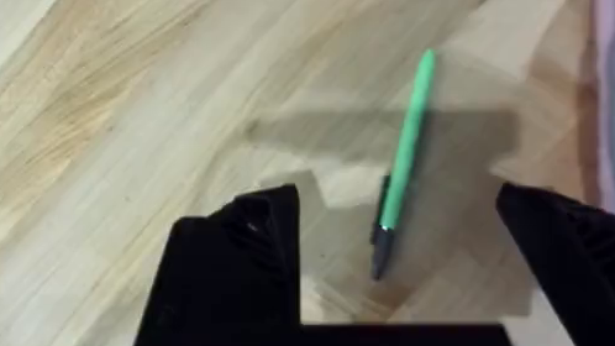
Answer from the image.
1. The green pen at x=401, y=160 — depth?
Approximately 0.279 m
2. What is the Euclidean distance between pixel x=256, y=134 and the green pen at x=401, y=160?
Approximately 0.096 m
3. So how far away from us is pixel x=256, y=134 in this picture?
Approximately 0.298 m
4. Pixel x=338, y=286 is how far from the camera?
Approximately 0.288 m
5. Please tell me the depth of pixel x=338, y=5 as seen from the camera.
Approximately 0.293 m
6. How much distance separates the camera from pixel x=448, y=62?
Approximately 0.283 m
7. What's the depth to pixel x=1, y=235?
Approximately 0.320 m
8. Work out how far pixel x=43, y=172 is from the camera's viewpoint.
Approximately 0.317 m
